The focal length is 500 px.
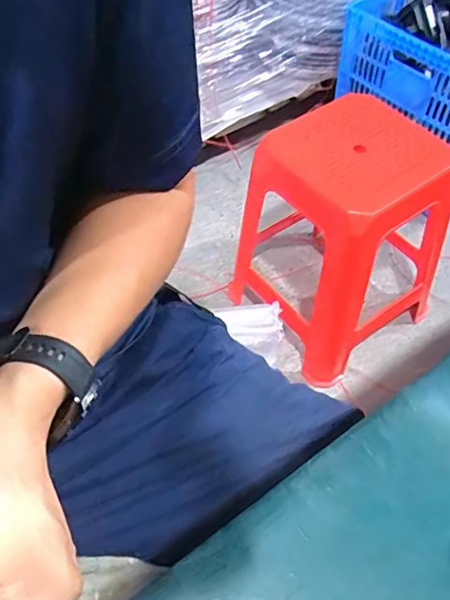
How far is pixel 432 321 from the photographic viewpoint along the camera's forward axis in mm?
1169

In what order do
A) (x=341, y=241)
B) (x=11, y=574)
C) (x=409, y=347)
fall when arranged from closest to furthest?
(x=11, y=574) → (x=341, y=241) → (x=409, y=347)

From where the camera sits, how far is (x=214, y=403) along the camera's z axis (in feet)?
1.375

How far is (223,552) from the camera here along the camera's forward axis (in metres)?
0.229

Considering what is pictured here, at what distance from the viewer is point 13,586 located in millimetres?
198

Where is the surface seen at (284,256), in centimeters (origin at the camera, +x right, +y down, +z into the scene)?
(15.7, -11.3, 130.5)

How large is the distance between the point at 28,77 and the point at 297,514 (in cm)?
23.3

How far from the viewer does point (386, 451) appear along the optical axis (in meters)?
0.252

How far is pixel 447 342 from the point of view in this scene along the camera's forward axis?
1.130 meters

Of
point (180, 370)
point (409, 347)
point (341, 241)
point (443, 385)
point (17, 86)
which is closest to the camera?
point (17, 86)

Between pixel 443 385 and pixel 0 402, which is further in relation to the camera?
pixel 443 385

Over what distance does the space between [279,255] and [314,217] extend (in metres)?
0.442

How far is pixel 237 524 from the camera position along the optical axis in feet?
0.773

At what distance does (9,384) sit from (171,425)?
7.42 inches

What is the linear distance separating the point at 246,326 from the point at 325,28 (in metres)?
1.086

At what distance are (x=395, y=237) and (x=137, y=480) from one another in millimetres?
927

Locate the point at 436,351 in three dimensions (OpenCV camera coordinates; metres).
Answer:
(0.488, 0.120, 1.111)

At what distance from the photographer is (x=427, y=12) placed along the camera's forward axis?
1224mm

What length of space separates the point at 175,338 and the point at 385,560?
10.59 inches

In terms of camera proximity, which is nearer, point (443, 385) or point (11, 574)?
point (11, 574)

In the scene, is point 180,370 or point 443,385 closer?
point 443,385

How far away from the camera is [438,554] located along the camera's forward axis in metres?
0.226

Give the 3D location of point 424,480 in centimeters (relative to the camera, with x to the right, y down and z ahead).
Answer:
(10.2, 9.3, 24.3)
